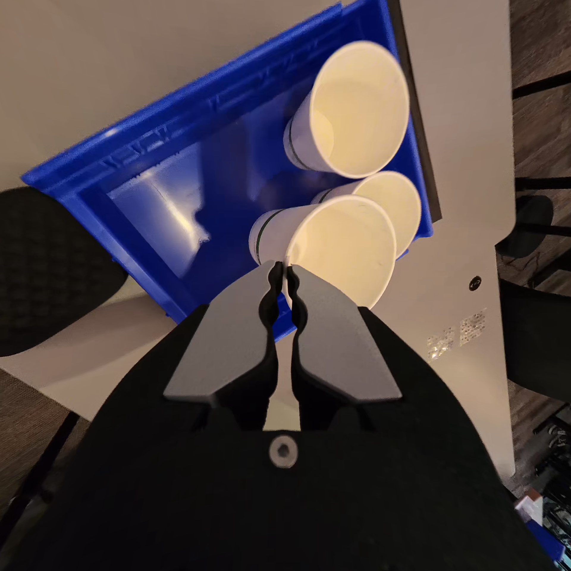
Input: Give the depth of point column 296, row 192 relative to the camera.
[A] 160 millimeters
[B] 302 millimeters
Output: B
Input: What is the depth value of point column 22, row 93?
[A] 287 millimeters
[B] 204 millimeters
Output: B
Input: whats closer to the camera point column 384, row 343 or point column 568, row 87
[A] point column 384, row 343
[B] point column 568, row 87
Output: A
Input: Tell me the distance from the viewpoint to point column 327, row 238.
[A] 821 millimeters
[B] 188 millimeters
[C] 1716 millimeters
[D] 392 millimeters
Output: B
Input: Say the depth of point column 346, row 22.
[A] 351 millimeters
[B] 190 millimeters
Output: B
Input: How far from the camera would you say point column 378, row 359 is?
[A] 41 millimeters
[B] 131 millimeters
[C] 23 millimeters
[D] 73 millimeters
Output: D
